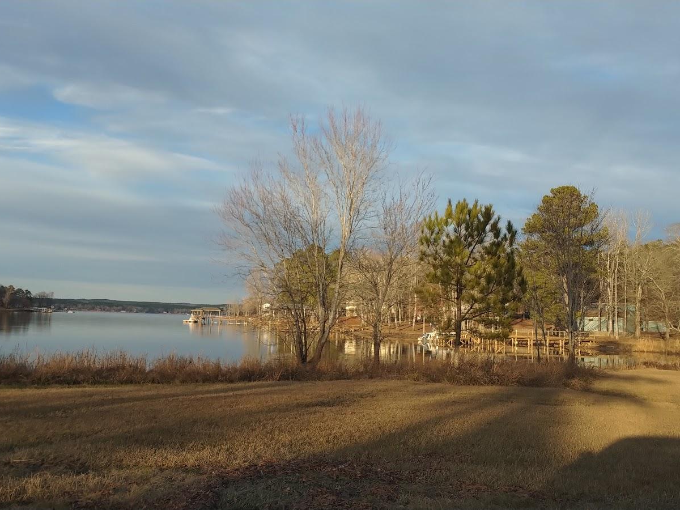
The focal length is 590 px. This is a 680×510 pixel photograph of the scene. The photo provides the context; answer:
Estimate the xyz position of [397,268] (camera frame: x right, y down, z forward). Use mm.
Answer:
(2174, 508, 22367)

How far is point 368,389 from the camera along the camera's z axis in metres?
14.7

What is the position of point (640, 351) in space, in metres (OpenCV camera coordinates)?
(21.68, 6.98, 42.99)

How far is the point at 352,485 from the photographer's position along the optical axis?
19.9 feet

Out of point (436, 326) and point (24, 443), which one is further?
point (436, 326)

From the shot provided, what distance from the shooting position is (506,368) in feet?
60.4

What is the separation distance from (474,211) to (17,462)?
746 inches

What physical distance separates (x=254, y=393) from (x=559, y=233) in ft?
46.2

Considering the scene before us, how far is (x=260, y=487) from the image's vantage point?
19.0ft

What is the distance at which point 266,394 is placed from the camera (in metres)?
13.0

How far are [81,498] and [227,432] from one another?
3129 millimetres

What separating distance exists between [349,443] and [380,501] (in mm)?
2473

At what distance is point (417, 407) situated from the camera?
459 inches

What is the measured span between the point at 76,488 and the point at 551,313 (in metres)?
45.7

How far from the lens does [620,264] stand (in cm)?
5721

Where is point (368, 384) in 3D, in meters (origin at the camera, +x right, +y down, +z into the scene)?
(0.76, 3.52, 16.02)

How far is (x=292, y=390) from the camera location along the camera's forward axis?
14.0 meters

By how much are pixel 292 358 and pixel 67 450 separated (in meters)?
14.8

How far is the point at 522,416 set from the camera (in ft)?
36.1

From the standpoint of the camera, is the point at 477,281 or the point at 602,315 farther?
the point at 602,315

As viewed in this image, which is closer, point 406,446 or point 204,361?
point 406,446

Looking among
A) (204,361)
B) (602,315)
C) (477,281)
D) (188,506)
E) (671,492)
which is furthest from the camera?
(602,315)

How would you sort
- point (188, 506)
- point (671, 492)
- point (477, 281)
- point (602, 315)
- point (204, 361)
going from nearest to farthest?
point (188, 506) < point (671, 492) < point (204, 361) < point (477, 281) < point (602, 315)
